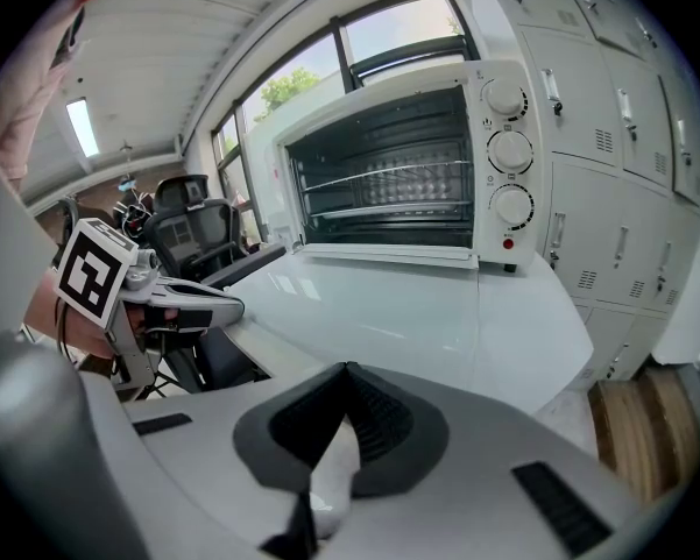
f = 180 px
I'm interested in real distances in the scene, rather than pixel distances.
(1) Checking: how far is point [199, 212] from point [428, 337]?
Solution: Around 1.087 metres.
(2) Checking: how far is point [401, 134] from my camera right now?
Solution: Around 0.279 metres.
(3) Point [428, 337] closer than 0.068 metres to the lens? Yes or no?
Solution: No.
(4) Depth estimate for point [252, 236], please.
Solution: Around 2.669 metres.
(5) What's the z-distance of point [199, 212] from the camera?
Solution: Around 0.708 metres.
(6) From where this photo was taken, how far away is point [398, 221]?
Solution: Around 0.309 metres.
(7) Point [294, 318] is less than 0.4 metres from camera, true? Yes or no?
Solution: Yes.
(8) I'd like the distance from the camera to point [337, 140].
Solution: Around 0.297 metres.
